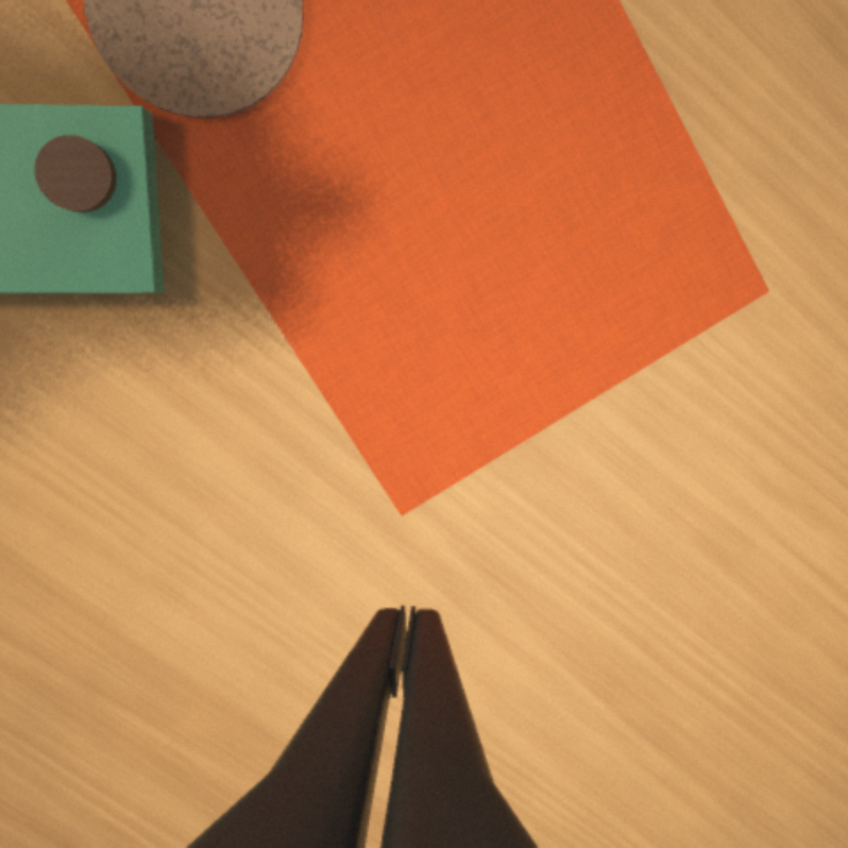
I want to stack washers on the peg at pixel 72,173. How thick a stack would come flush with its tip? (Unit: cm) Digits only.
0.7
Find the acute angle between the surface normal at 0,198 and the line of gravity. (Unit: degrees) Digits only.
0
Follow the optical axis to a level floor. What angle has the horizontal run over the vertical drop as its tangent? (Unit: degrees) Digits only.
8
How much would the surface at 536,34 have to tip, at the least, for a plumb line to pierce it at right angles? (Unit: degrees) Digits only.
0
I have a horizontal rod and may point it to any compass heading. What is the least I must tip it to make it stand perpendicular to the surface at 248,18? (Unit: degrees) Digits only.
90
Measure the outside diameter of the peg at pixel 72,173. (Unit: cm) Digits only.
3.5
